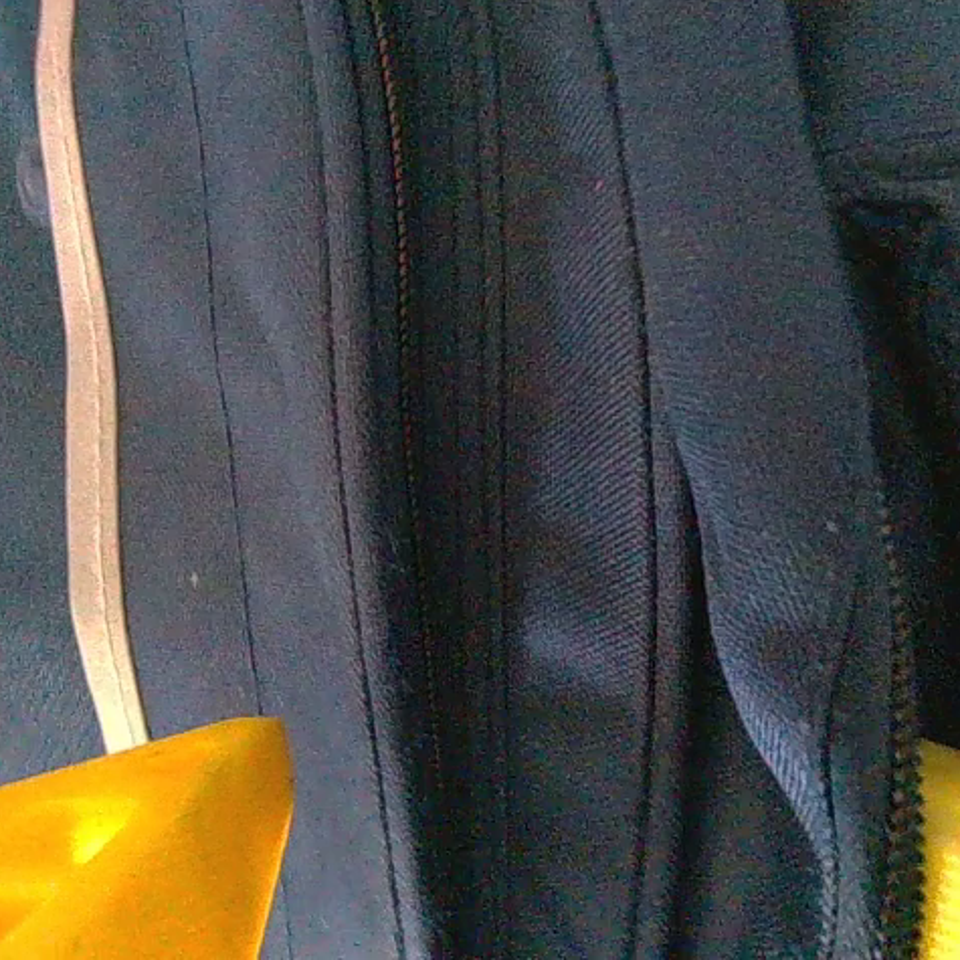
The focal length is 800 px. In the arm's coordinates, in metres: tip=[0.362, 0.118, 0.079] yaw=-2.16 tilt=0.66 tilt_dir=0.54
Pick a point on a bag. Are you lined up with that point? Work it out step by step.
Bag: pixel (560, 498)
Where the gripper would land, going straight down: (573, 738)
Error right in the image ≈ -0.004 m
Error up in the image ≈ 0.029 m
Image right, in the arm's axes = (cos(yaw), sin(yaw)) = (cos(-2.16), sin(-2.16)) = (-0.556, -0.831)
Image up, in the arm's axes = (-sin(yaw), cos(yaw)) = (0.831, -0.556)
Move = error right × image right + error up × image up = -0.004 × (-0.556, -0.831) + 0.029 × (0.831, -0.556) = (0.026, -0.013) m
Target = tip + move = (0.362, 0.118) + (0.026, -0.013) = (0.388, 0.105) m
Distance to move = √(0.026² + (-0.013)²) = 0.029 m
Lined up (within 0.02 m)? 0.029 ≥ 0.02, so no
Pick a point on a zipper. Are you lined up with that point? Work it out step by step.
Zipper: pixel (898, 801)
Where the gripper would land, going straight down: (573, 738)
Error right in the image ≈ 0.039 m
Error up in the image ≈ 0.009 m, ignoring height (the point only appears below the landing spot because of the viewpoint)
Image right, in the arm's axes = (cos(yaw), sin(yaw)) = (cos(-2.16), sin(-2.16)) = (-0.556, -0.831)
Image up, in the arm's axes = (-sin(yaw), cos(yaw)) = (0.831, -0.556)
Move = error right × image right + error up × image up = 0.039 × (-0.556, -0.831) + 0.009 × (0.831, -0.556) = (-0.014, -0.037) m
Target = tip + move = (0.362, 0.118) + (-0.014, -0.037) = (0.348, 0.081) m
Distance to move = √((-0.014)² + (-0.037)²) = 0.040 m
Lined up (within 0.02 m)? 0.040 ≥ 0.02, so no
